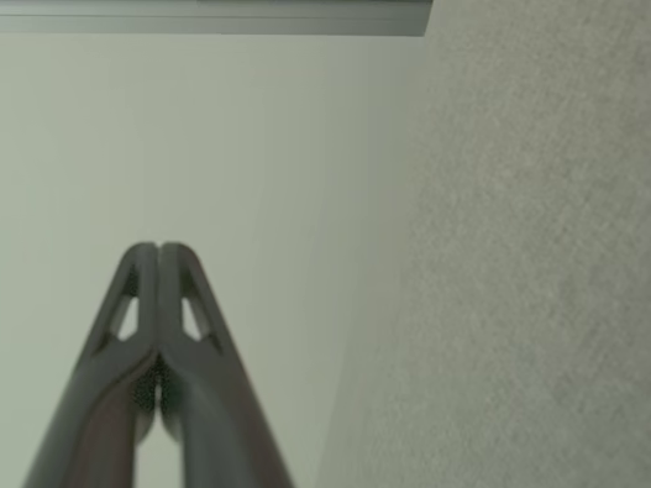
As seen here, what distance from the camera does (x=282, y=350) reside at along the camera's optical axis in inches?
38.45

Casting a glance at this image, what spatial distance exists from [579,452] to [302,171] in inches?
23.33

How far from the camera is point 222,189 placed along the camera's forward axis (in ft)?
2.56

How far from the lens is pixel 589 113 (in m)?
0.23

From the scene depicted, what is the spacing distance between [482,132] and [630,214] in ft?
0.34

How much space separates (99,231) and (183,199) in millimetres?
126

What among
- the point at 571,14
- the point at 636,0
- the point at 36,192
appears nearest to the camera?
the point at 636,0

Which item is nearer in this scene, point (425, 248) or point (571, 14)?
point (571, 14)

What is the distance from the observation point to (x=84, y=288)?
832 mm

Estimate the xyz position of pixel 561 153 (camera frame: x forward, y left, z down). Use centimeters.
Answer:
(24.0, -8.1, -3.2)

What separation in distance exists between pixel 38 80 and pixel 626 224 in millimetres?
630

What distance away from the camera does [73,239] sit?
0.78 m

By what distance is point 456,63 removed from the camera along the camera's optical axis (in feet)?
1.10

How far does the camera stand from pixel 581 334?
22.7cm

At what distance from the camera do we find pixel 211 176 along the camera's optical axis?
766mm

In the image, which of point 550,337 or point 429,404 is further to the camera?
point 429,404

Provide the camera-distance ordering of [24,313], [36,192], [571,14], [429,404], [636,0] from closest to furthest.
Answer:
[636,0]
[571,14]
[429,404]
[36,192]
[24,313]

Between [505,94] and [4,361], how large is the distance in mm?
876

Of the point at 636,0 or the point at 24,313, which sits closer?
the point at 636,0

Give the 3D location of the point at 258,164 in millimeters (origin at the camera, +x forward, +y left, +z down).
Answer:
(770, 84, -100)

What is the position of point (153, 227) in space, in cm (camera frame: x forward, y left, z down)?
(78.7, 22.6, -2.2)

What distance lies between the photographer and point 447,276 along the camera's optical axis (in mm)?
330
